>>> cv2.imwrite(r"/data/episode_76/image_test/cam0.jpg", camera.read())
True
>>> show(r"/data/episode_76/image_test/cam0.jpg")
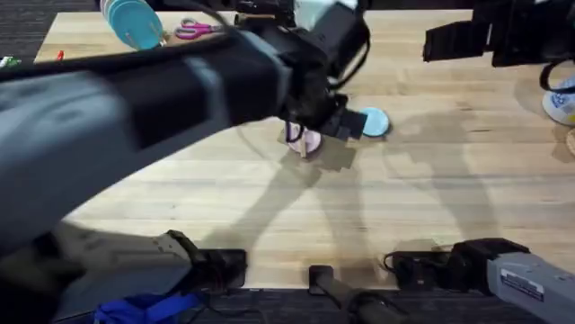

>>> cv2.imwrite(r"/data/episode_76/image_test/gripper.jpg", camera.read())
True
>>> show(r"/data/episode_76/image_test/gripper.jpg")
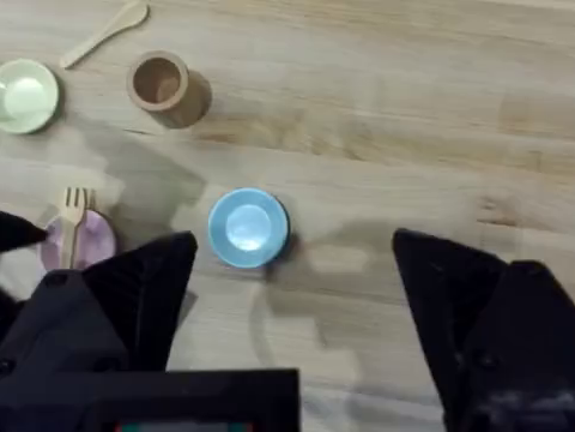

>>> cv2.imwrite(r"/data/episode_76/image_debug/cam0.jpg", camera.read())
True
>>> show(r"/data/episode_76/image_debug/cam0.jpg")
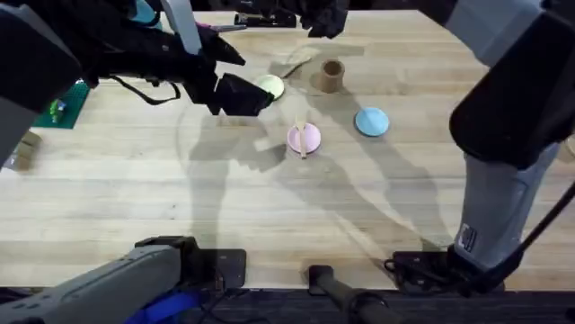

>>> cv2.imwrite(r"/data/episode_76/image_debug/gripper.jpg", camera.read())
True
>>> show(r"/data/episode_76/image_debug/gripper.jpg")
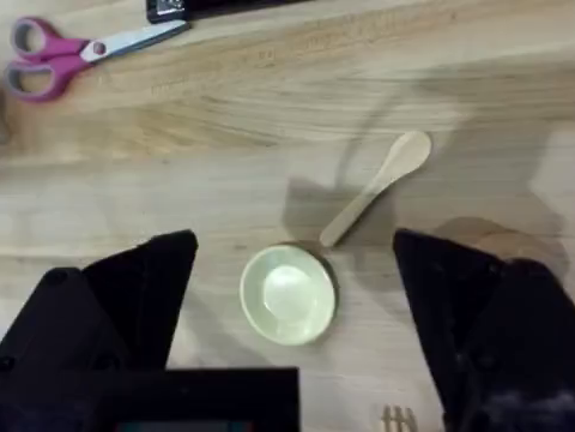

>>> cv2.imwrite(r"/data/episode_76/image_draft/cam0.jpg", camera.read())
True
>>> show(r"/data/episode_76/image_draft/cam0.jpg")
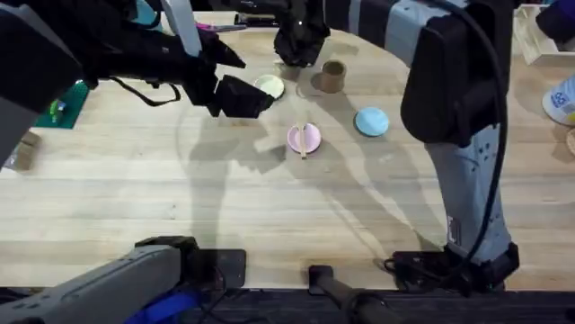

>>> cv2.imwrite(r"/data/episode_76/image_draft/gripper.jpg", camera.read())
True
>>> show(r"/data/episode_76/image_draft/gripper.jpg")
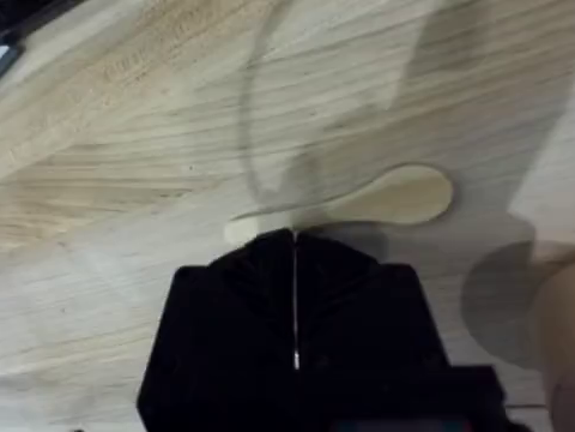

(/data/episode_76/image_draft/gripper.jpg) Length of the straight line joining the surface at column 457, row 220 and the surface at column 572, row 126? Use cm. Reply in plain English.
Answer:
The distance separating the surface at column 457, row 220 and the surface at column 572, row 126 is roughly 5.4 cm.
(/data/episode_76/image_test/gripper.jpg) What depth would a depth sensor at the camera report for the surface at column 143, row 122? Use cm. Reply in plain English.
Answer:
The camera sees the surface at column 143, row 122 at a depth of 45.4 cm.
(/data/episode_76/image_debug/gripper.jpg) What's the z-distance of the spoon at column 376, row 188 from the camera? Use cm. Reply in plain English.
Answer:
The spoon at column 376, row 188 lies at roughly 32.4 cm from the camera.
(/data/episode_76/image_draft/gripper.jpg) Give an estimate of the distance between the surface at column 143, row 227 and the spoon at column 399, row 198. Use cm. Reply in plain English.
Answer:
The estimated distance from the spoon at column 399, row 198 to the surface at column 143, row 227 is 14.3 cm.
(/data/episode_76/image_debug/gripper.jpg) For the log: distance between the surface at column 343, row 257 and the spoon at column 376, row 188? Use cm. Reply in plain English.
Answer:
The distance separating the surface at column 343, row 257 and the spoon at column 376, row 188 is roughly 6.0 cm.
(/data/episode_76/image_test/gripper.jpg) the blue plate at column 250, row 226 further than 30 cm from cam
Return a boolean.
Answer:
True
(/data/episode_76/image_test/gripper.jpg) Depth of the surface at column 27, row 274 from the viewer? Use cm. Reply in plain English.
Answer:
The scene depth at the surface at column 27, row 274 is 44.8 cm.
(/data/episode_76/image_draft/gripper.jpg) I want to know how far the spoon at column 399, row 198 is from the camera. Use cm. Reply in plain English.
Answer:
The distance from the camera to the spoon at column 399, row 198 is 19.0 cm.
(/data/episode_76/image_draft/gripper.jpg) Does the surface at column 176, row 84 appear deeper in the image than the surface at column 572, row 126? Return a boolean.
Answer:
True
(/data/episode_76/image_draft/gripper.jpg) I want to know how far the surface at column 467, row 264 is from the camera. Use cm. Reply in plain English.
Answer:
The camera is separated from the surface at column 467, row 264 by 18.8 cm.
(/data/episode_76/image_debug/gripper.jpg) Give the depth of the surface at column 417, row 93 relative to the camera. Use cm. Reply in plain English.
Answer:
Seen from the camera, the surface at column 417, row 93 lies at a depth of 31.0 cm.
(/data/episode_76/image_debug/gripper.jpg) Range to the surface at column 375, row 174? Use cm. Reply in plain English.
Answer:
As far as I can tell, the surface at column 375, row 174 is 32.5 cm from the camera.
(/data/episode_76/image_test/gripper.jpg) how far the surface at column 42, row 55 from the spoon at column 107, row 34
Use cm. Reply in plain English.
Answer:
The real-world distance between the surface at column 42, row 55 and the spoon at column 107, row 34 is approximately 7.4 cm.
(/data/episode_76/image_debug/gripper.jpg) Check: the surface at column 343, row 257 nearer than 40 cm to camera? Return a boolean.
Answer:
True
